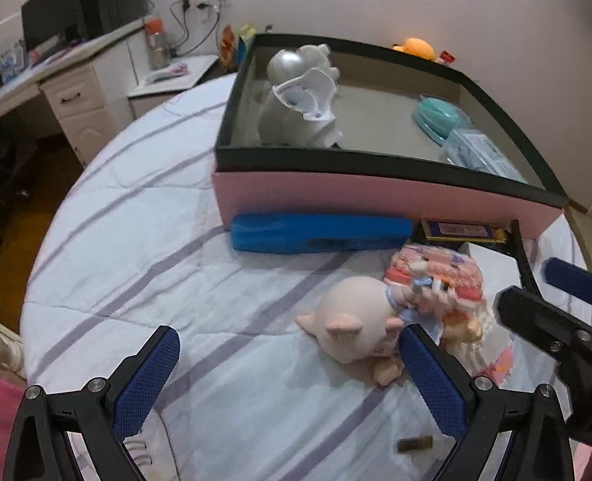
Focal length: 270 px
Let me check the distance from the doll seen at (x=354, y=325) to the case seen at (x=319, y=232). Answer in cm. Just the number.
6
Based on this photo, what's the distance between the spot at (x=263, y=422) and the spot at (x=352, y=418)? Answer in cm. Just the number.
4
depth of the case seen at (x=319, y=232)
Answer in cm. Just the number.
14
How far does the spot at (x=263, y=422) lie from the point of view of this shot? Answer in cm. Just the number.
10
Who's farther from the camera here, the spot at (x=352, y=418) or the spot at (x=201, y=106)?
spot at (x=201, y=106)
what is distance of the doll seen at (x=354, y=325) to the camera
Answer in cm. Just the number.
10
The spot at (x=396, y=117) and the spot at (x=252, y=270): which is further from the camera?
spot at (x=396, y=117)
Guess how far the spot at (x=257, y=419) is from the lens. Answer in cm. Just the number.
10
